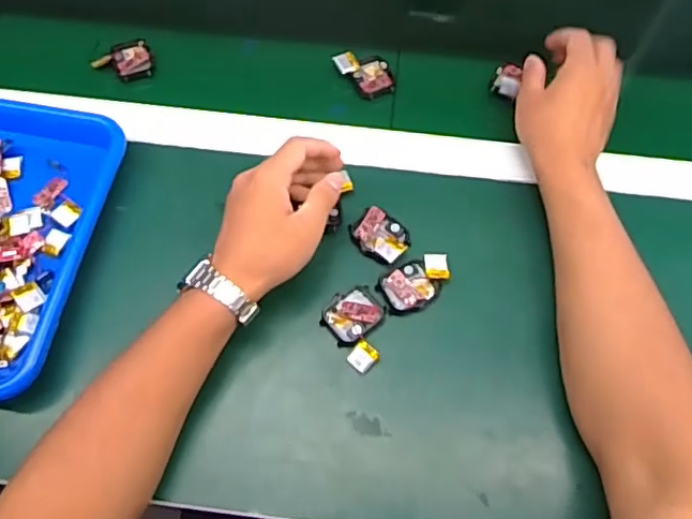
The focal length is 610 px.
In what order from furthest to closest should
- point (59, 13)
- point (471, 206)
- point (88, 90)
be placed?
point (59, 13) → point (88, 90) → point (471, 206)

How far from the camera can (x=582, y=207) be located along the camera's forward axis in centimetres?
46.5

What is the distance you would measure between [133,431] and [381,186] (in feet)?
0.904

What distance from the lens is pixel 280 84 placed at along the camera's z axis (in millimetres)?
587

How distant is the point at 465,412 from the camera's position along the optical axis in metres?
0.460

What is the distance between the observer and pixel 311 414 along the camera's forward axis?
459 millimetres

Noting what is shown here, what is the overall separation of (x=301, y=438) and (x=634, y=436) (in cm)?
22.8

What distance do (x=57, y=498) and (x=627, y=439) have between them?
14.27 inches

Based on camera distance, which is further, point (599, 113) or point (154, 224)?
point (154, 224)

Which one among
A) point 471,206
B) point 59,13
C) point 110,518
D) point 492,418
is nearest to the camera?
point 110,518

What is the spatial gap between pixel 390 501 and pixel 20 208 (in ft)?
1.252

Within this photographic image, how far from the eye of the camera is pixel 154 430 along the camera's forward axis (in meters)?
0.409

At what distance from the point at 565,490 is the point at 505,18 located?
1004 millimetres

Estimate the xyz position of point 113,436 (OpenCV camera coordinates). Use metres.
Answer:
(-0.150, 0.114, 0.394)

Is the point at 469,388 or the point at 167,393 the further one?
the point at 469,388

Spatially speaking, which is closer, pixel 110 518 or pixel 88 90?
pixel 110 518

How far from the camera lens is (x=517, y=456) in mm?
443

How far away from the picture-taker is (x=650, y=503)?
37.1cm

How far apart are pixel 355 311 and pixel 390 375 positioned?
0.057 m

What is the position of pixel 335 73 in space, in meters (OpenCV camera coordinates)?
(-0.010, -0.176, 0.579)

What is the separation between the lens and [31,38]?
606mm

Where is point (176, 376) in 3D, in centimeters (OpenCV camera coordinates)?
(-11.5, 7.9, 41.3)

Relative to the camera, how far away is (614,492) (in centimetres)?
39.8
